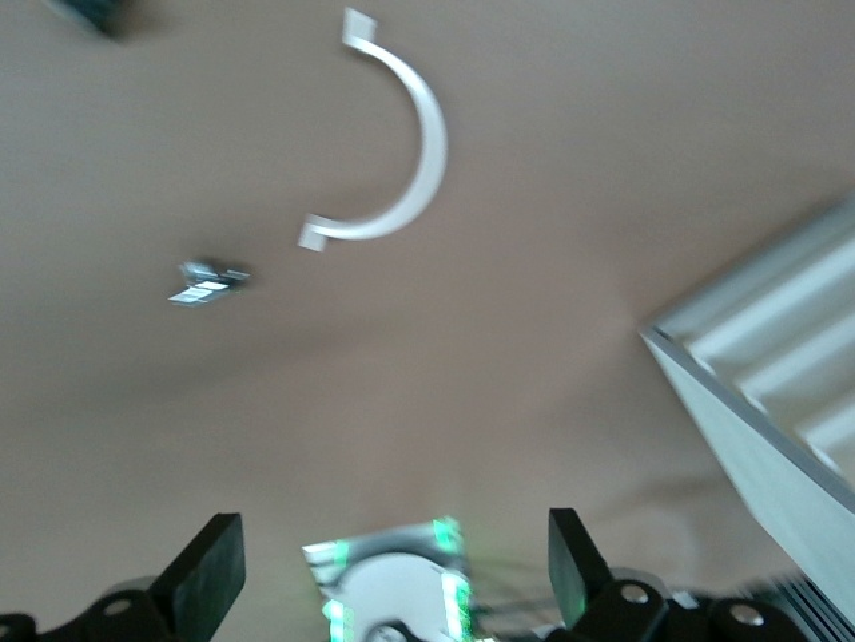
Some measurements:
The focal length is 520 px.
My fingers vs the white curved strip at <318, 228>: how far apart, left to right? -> Close to 9.2 cm left.
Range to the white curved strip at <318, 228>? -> 46.4 cm from the camera.
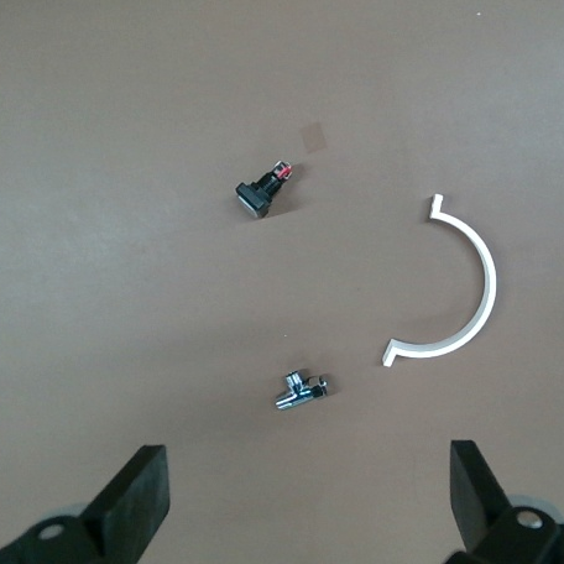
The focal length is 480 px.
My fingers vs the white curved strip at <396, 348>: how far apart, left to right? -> Close to 7.0 cm right.
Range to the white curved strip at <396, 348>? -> 52.7 cm from the camera.
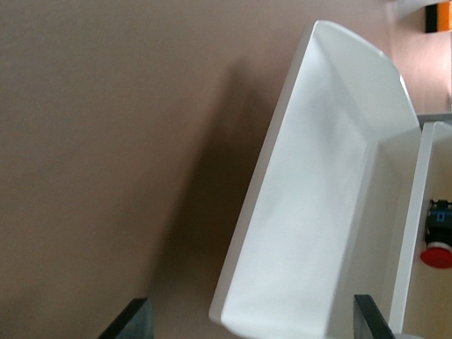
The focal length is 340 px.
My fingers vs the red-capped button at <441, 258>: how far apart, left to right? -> Close to 18.9 cm right.
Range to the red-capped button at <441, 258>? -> 36.9 cm from the camera.
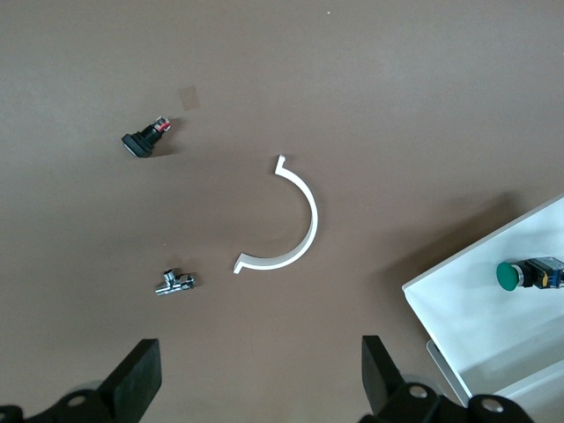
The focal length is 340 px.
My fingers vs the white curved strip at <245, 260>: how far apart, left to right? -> Close to 5.1 cm left.
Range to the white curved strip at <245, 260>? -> 53.0 cm from the camera.
